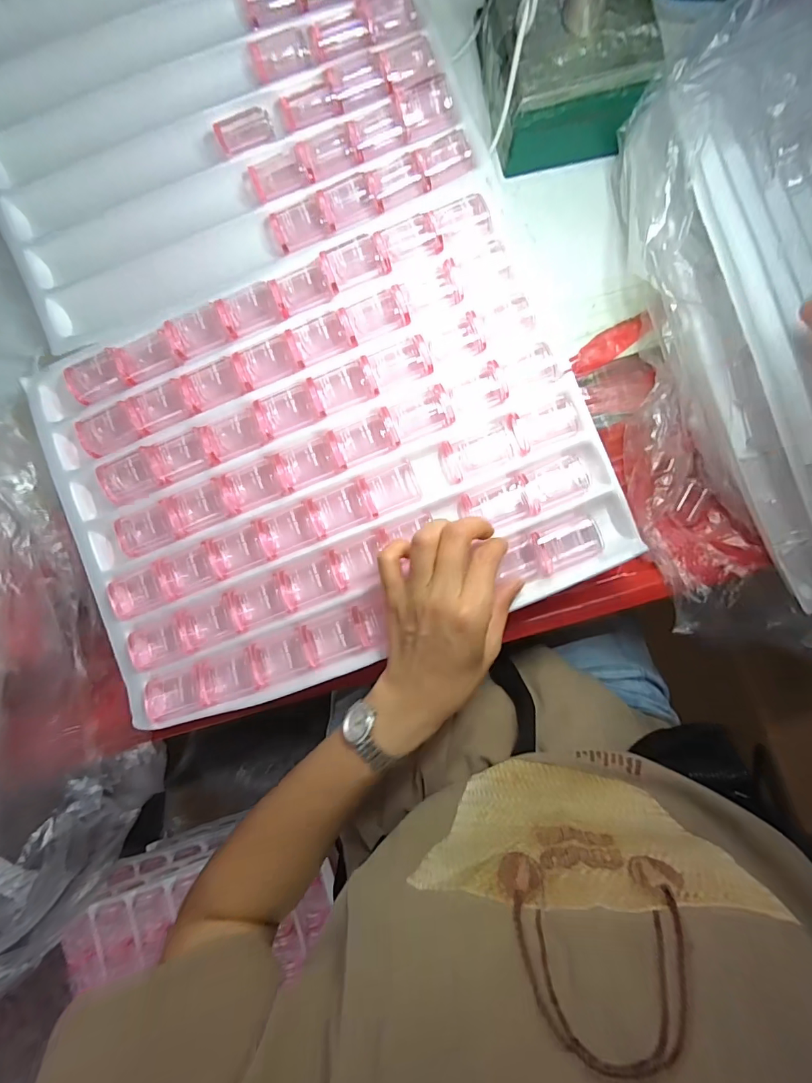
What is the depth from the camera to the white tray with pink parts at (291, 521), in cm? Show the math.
Edge pixels: (82, 565), (575, 380)
True span parallel to the image plane ≈ 39.3 cm
Apparent span = √((575 - 82)² + (565 - 380)²) = 527 px
Focal length ≈ 440 px
Depth = focal length × true span / apparent span = 440 × 39.3 / 527 = 32.8 cm
